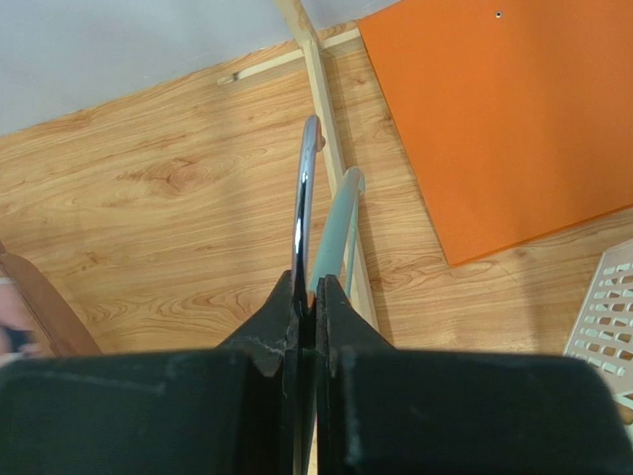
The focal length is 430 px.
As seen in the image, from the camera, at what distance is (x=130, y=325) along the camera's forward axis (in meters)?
0.570

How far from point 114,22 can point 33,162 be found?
1.015ft

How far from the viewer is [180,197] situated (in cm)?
58.3

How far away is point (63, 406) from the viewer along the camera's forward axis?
3.2 centimetres

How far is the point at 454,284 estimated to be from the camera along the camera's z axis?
46.0 cm

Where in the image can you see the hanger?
(337, 223)

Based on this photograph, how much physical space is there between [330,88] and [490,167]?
22.7 cm

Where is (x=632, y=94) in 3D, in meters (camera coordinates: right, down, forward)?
(0.306, -0.138, 0.408)

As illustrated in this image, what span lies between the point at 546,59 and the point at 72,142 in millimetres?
660

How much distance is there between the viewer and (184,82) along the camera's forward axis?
0.617 meters

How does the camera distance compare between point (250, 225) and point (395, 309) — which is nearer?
point (395, 309)

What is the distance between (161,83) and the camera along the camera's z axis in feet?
2.066

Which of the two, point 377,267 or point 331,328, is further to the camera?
point 377,267

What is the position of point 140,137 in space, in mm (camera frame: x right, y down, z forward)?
(-260, -147, 623)

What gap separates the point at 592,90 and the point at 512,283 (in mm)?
206

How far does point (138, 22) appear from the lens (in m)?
0.509

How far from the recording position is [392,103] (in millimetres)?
454

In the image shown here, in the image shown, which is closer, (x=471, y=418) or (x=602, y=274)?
(x=471, y=418)
